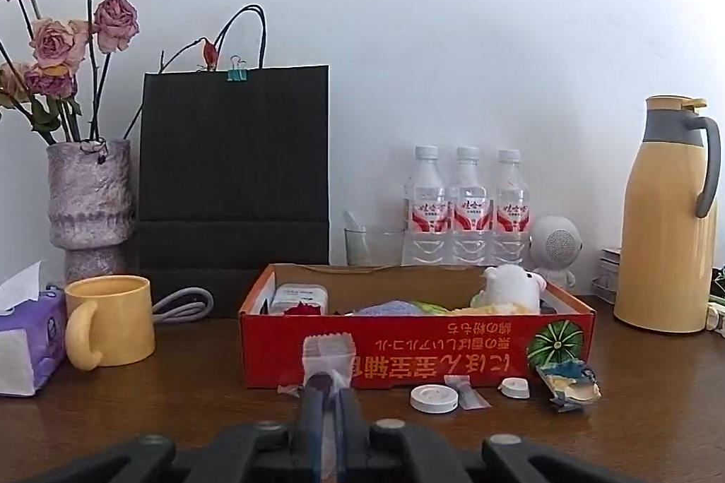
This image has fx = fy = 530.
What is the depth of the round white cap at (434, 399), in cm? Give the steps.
Physical span ≈ 4.1 cm
Edges: (410, 399), (458, 399)
Span in pixels = 458 - 410 = 48 px
Distance from the camera = focal length × physical span / span in pixels = 530 × 4.1 / 48 = 45.3 cm
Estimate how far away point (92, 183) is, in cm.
65.9
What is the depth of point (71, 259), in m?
0.693
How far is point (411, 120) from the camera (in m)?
0.762
